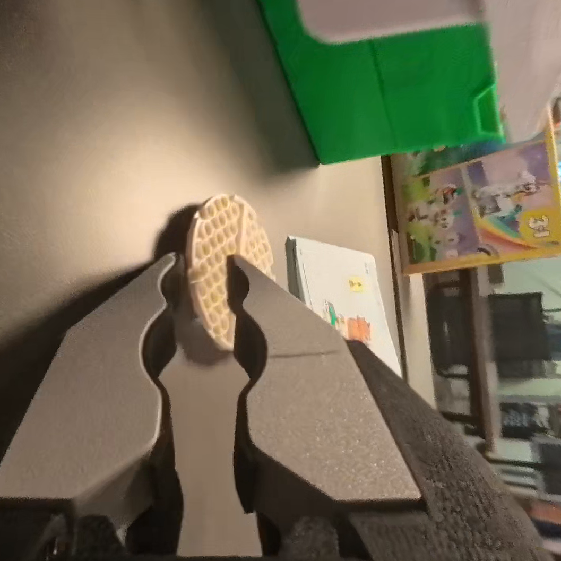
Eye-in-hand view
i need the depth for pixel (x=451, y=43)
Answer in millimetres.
232mm
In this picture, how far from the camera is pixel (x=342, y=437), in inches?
3.0in
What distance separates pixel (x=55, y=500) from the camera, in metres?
0.058m
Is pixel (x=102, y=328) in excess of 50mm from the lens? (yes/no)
Yes
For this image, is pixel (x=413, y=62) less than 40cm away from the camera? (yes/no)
Yes
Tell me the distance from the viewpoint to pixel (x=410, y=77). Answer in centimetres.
24.8cm
